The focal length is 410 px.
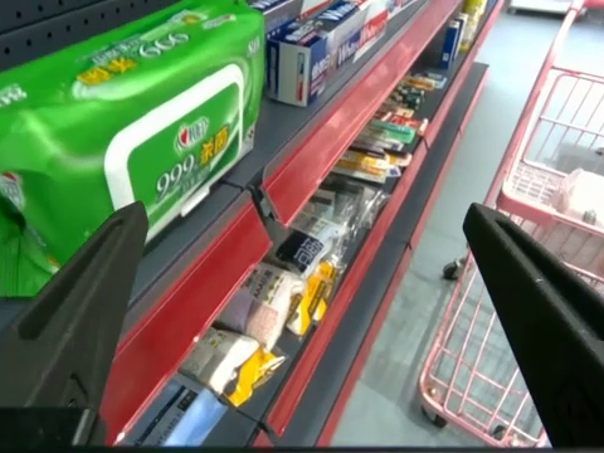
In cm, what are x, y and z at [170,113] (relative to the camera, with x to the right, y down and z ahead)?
(-6.7, -5.7, 20.9)

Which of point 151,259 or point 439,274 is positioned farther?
point 439,274

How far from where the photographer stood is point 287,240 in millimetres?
697

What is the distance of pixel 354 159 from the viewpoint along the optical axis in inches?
39.24

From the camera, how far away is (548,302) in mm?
91

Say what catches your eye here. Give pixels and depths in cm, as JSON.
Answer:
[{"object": "green wipes pack", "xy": [115, 139], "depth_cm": 18.5}]

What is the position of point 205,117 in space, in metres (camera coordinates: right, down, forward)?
(-0.055, -0.061, 0.234)

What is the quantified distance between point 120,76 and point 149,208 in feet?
0.222

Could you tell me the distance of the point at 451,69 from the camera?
54.59 inches

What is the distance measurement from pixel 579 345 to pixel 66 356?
0.097 m

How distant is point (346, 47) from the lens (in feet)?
1.402

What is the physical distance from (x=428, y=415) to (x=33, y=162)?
44.23 inches

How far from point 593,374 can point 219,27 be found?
243 mm

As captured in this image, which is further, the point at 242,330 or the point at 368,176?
the point at 368,176

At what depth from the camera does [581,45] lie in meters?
2.956

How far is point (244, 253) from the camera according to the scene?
0.281 metres

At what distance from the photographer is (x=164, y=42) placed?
228 mm

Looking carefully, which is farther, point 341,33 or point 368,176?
point 368,176
